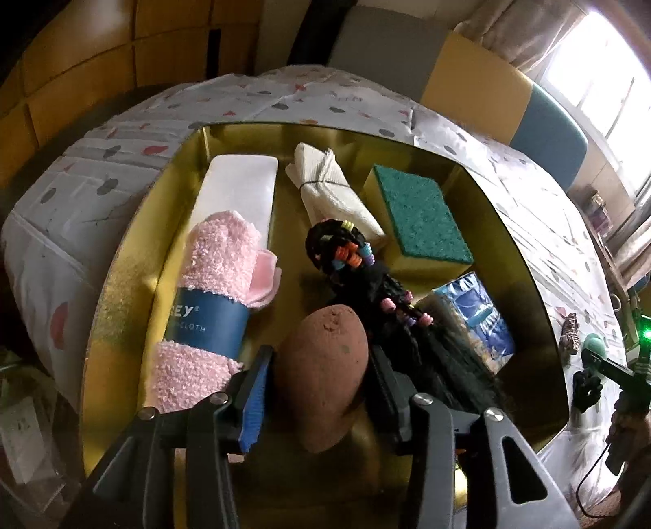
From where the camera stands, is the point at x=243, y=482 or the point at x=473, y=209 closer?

the point at x=243, y=482

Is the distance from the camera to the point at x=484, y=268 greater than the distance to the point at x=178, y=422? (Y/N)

Y

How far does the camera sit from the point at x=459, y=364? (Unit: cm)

~10.5 centimetres

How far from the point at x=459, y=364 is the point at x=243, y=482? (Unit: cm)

~12.8 centimetres

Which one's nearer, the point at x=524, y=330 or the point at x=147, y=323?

the point at x=147, y=323

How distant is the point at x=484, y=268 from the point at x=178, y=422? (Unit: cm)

~25.0 centimetres

